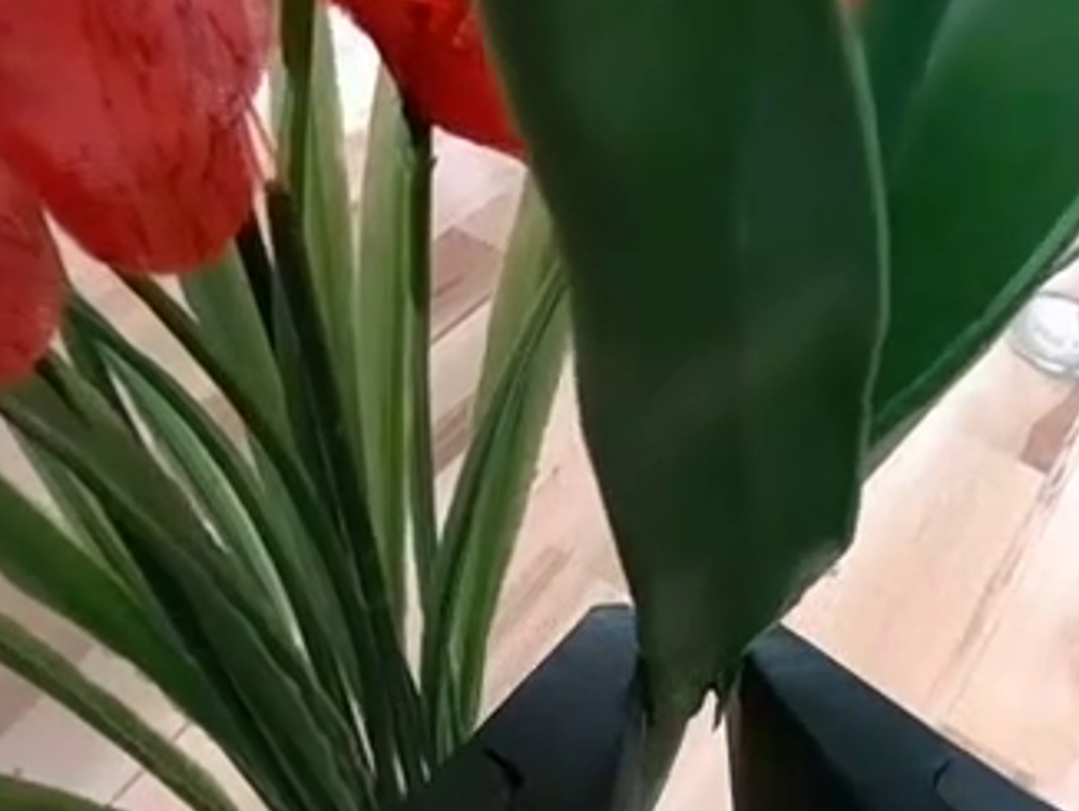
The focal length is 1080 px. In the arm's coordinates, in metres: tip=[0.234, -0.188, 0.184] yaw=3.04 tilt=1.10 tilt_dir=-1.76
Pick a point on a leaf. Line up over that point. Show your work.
Leaf: at (666, 28)
Where the gripper would land: (695, 665)
Offset right in the image ≈ -0.017 m
Offset up in the image ≈ -0.003 m
Image right, in the arm's axes = (cos(yaw), sin(yaw)) = (cos(3.04), sin(3.04)) = (-0.995, 0.101)
Image up, in the arm's axes = (-sin(yaw), cos(yaw)) = (-0.101, -0.995)
Move = offset right × image right + offset up × image up = -0.017 × (-0.995, 0.101) + (-0.003) × (-0.101, -0.995) = (0.017, 0.001) m
Target = tip + move = (0.234, -0.188) + (0.017, 0.001) = (0.251, -0.187) m
Length of the move = √(0.017² + 0.001²) = 0.017 m
Lined up to begin with (within 0.02 m)? 0.017 < 0.02, so yes
